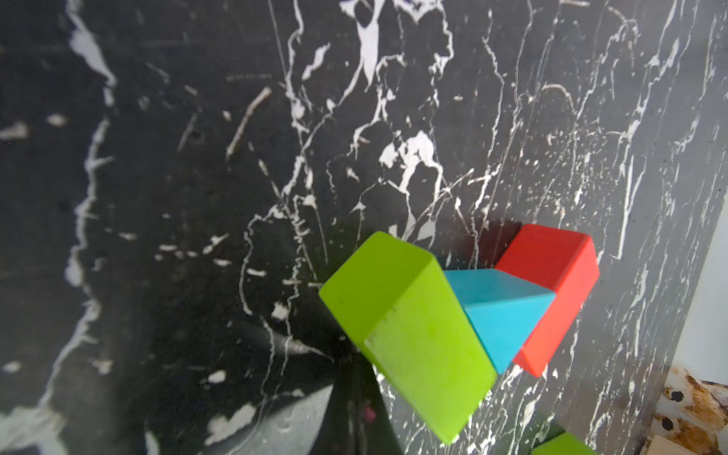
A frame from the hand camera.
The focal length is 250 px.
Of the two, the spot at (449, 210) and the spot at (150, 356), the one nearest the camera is the spot at (150, 356).
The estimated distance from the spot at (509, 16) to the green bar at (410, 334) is 12.2cm.
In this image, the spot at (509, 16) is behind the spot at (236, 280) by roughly 3.1cm.
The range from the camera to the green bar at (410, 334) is 6.7cm.
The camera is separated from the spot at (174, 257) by 6.4cm.
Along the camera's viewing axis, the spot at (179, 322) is 6.7cm out.
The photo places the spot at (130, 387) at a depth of 6.5cm.
